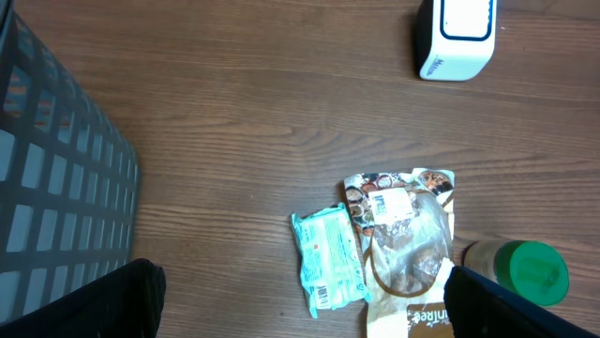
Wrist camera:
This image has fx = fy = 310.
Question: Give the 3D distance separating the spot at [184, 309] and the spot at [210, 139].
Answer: That's roughly 21.4cm.

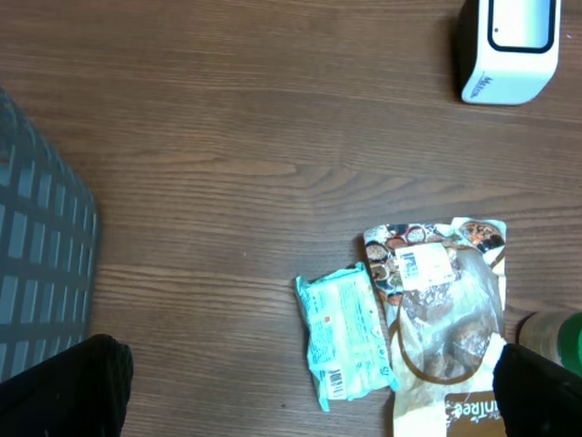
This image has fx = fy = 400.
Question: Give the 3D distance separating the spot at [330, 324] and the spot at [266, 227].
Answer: That's roughly 11.7cm.

